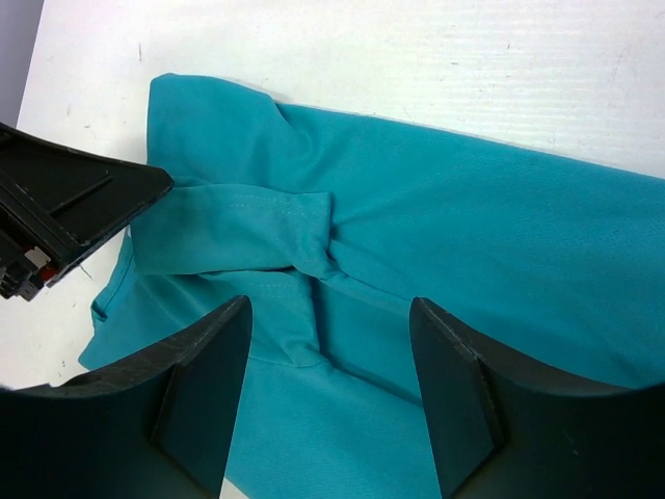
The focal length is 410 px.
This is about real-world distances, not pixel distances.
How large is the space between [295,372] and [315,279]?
54 millimetres

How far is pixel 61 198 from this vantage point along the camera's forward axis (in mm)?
206

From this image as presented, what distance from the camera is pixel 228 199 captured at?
0.829 ft

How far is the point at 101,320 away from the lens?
32.3cm

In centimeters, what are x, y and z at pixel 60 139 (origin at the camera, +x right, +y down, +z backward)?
(-26.5, -10.6, -39.7)

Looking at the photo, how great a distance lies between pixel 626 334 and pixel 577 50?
0.423 feet

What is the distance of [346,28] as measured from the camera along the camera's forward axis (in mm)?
250

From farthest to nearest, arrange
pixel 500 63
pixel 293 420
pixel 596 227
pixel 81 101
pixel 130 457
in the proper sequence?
pixel 81 101 > pixel 293 420 > pixel 500 63 > pixel 596 227 > pixel 130 457

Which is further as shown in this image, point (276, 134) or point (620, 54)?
point (276, 134)

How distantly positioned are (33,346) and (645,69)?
0.49 m

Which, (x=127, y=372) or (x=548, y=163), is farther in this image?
(x=548, y=163)

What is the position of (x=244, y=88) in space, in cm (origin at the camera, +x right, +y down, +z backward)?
(-5.6, -10.3, -26.5)

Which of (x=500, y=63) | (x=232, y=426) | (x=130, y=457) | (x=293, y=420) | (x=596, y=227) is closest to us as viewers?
(x=130, y=457)

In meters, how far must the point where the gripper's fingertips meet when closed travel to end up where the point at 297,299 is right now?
0.08

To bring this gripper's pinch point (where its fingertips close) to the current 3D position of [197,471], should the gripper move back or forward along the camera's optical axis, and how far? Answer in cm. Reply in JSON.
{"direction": "back", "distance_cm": 5.5}

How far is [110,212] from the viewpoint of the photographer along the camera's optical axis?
0.723 feet

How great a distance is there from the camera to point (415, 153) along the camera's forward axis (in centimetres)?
21.4

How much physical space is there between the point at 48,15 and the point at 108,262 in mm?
307

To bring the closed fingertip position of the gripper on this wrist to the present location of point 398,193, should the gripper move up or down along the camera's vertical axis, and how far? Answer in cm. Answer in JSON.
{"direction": "up", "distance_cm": 4.7}

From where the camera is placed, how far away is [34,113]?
0.43 metres

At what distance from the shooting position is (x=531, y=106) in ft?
0.64

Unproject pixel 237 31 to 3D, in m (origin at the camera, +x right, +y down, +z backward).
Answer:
(-0.068, -0.158, -0.296)

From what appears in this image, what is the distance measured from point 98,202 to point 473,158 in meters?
0.20

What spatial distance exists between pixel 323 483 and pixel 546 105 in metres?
0.22

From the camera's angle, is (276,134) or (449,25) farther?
(276,134)

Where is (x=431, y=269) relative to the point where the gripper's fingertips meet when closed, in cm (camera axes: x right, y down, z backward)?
(5.3, -0.8, -5.5)

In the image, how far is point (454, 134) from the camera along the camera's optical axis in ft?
0.68
